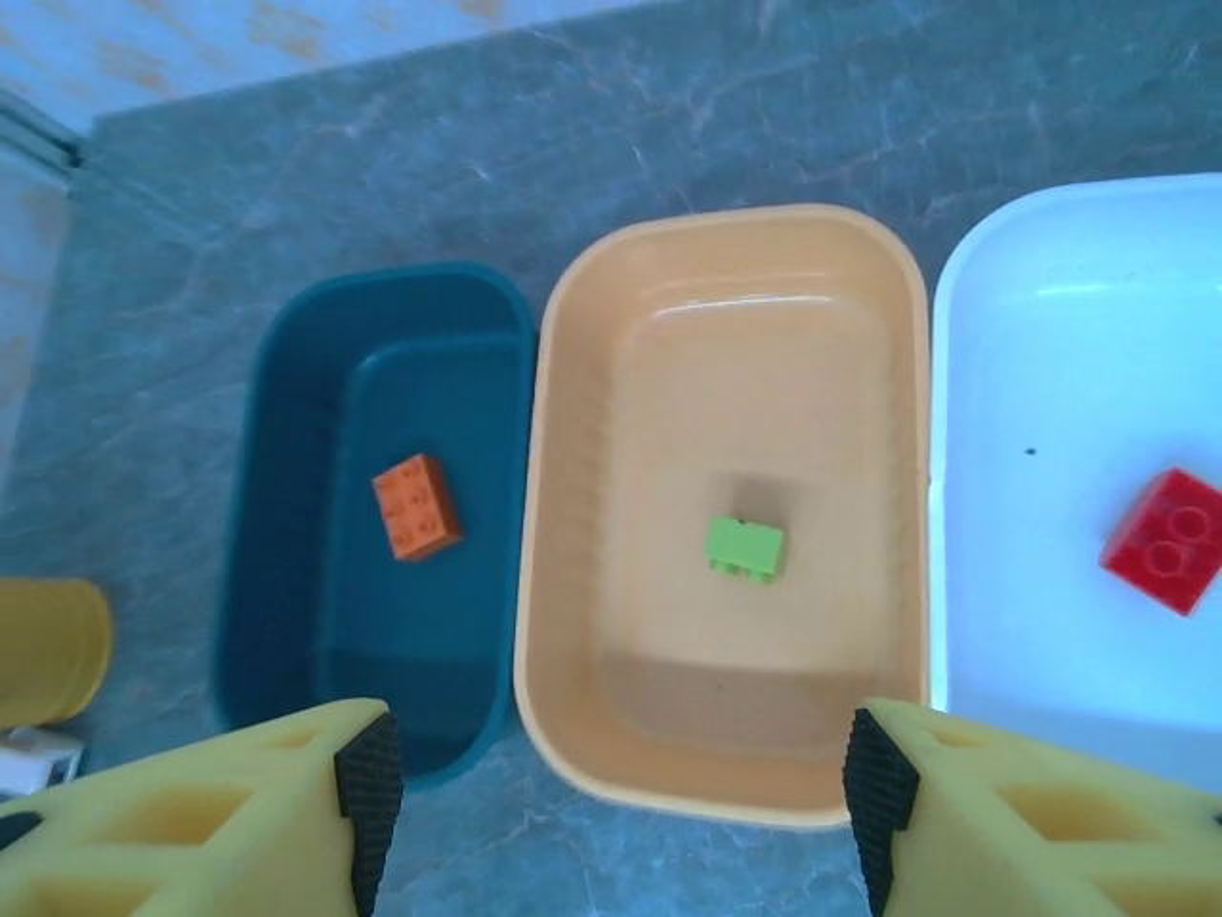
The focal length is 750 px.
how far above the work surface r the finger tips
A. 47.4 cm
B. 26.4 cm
B.
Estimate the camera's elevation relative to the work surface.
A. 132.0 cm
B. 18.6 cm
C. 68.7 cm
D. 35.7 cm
D.
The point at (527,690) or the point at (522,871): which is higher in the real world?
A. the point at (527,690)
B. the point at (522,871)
A.
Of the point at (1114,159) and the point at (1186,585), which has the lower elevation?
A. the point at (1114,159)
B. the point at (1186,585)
A.
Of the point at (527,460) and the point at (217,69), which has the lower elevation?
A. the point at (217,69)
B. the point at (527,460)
A.
